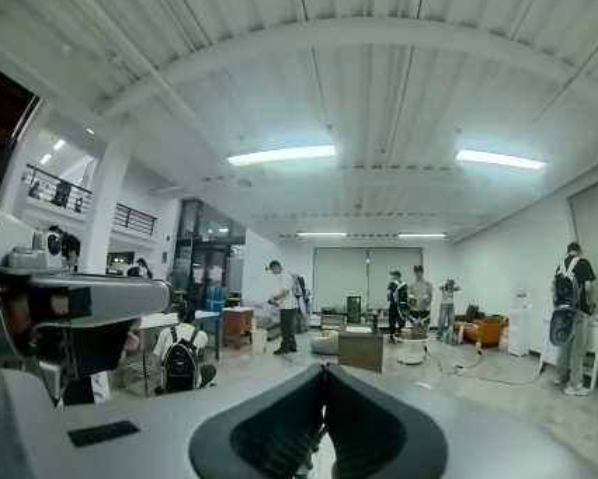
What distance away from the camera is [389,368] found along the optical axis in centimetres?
268.7

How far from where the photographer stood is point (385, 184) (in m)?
2.947

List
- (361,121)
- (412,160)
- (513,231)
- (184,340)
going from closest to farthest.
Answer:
(184,340), (361,121), (412,160), (513,231)

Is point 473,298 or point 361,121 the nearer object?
point 361,121

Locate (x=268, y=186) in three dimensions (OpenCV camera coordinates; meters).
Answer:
(-0.513, -0.897, 3.570)

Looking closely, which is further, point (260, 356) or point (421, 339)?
point (260, 356)

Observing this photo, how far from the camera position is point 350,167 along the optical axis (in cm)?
288.8

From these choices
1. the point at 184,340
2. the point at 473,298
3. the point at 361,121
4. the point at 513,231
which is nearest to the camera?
the point at 184,340

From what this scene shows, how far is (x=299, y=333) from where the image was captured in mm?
5348

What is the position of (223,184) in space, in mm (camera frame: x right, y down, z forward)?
(-1275, -933, 3551)

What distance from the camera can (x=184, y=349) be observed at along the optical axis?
1599 millimetres

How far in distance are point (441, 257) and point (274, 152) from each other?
5.469m

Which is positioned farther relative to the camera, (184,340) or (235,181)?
(235,181)

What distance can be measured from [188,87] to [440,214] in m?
4.742

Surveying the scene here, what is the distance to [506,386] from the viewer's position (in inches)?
57.45

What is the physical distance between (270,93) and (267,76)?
0.190m

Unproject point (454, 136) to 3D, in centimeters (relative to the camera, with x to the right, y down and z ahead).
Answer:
(168.7, -120.9, 191.3)

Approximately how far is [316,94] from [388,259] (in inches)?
194.25

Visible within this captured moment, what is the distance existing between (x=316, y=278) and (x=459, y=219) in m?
4.058

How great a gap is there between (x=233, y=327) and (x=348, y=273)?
336.4cm

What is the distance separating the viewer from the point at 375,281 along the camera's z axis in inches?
220.04

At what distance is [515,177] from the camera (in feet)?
7.096

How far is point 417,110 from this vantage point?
5.652 ft
